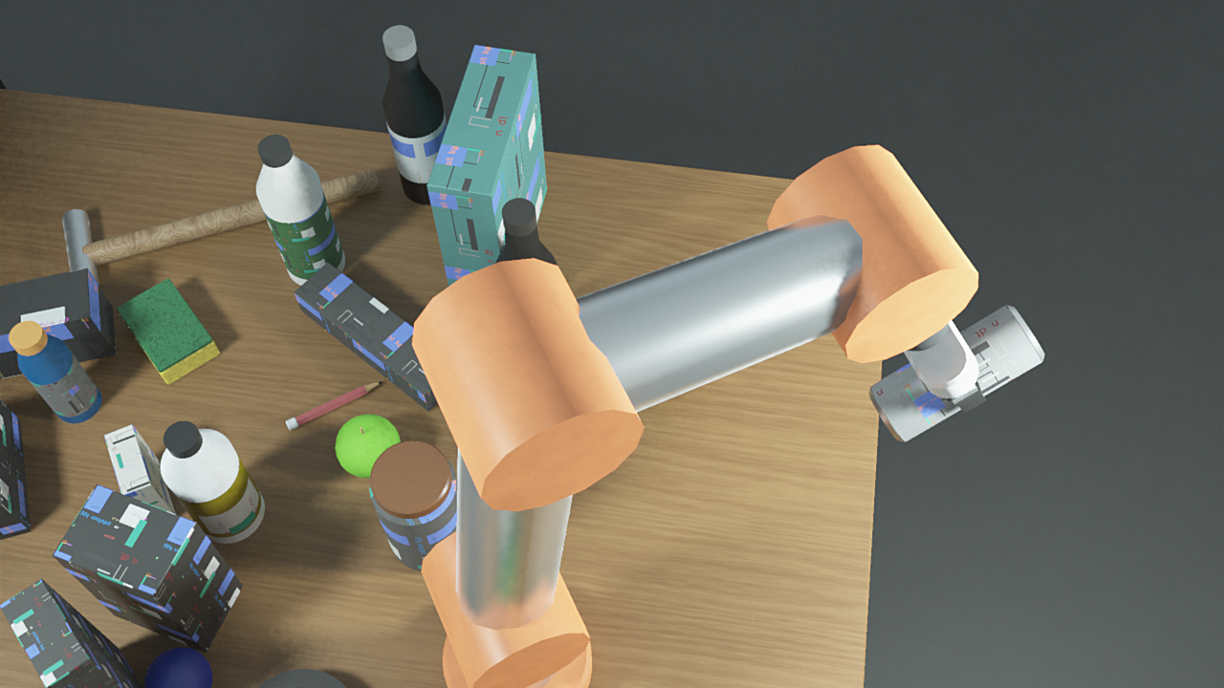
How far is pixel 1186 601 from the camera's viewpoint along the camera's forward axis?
6.235 feet

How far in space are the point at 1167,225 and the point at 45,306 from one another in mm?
1762

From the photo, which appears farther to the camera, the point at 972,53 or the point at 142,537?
the point at 972,53

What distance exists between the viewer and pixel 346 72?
94.97 inches

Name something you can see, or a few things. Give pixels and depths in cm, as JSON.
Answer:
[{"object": "bottle", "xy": [411, 114], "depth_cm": 132.4}, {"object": "box", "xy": [149, 568], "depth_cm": 108.0}]

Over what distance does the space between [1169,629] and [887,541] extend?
16.08 inches

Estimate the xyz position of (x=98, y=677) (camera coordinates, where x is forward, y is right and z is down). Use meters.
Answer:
(1.044, -0.405, 0.263)

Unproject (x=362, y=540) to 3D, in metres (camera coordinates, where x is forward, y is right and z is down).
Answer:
(1.257, -0.236, 0.186)

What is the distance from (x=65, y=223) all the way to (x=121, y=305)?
13.7 centimetres

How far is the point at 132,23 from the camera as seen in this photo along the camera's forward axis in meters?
2.477

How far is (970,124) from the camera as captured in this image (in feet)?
7.671

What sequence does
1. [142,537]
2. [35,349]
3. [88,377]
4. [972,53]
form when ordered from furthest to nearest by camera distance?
[972,53] → [88,377] → [35,349] → [142,537]

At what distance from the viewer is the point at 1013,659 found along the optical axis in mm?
1860

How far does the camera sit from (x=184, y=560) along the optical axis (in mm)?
1101

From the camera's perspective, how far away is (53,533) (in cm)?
126.3

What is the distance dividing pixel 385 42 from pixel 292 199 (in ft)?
0.574

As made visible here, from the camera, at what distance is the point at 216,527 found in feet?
4.010

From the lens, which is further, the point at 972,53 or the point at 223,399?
the point at 972,53
